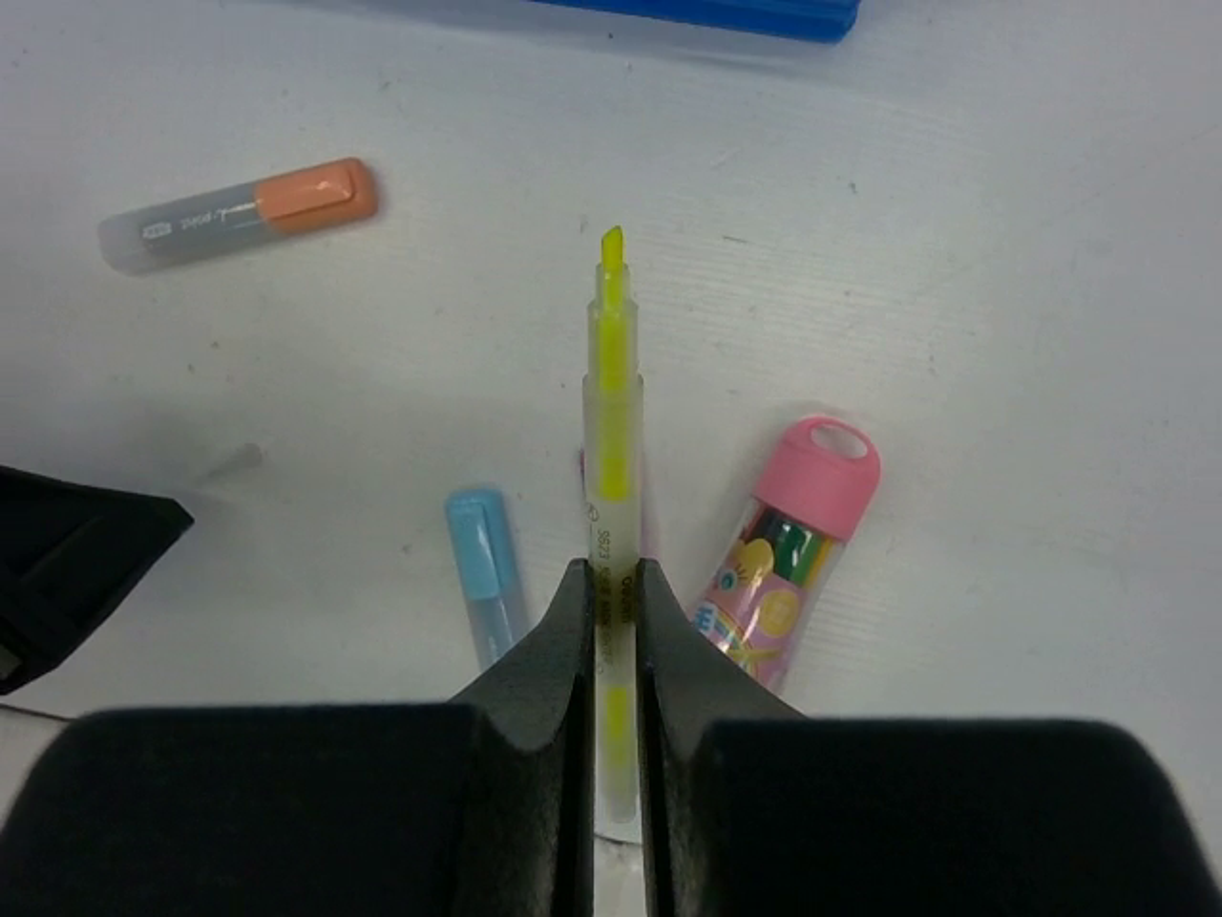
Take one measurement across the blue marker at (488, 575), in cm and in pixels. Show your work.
Actual size ≈ 2.3 cm
Opposite edges: (461, 582), (515, 570)
Size in pixels = √((515 - 461)² + (582 - 570)²) = 55 px
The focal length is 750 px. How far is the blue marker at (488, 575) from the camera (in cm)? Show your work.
Distance = focal length × actual size / size in pixels = 750 × 2.3 / 55 = 31.4 cm
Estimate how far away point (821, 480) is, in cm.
28.1
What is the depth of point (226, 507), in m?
0.334
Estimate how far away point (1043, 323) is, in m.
0.308
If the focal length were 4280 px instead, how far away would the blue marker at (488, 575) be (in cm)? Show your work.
Distance = focal length × actual size / size in pixels = 4280 × 2.3 / 55 = 179.0 cm
